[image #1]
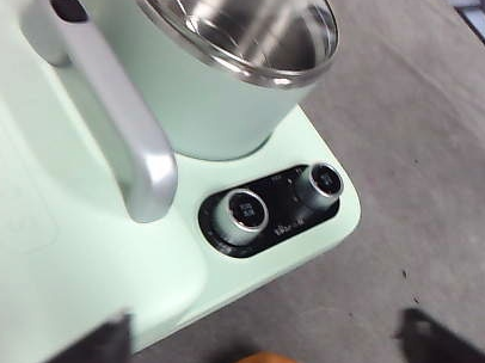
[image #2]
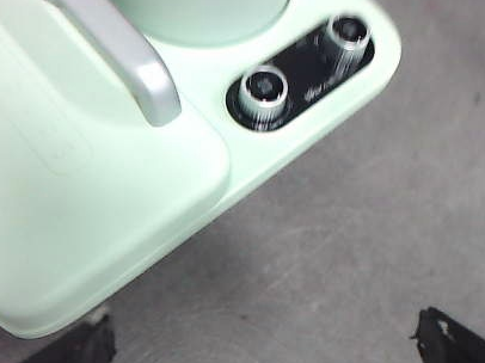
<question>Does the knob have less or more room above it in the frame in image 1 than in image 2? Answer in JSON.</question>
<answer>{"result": "more"}</answer>
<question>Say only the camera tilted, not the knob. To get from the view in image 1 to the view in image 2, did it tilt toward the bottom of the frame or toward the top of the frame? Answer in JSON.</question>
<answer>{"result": "toward the bottom of the frame"}</answer>
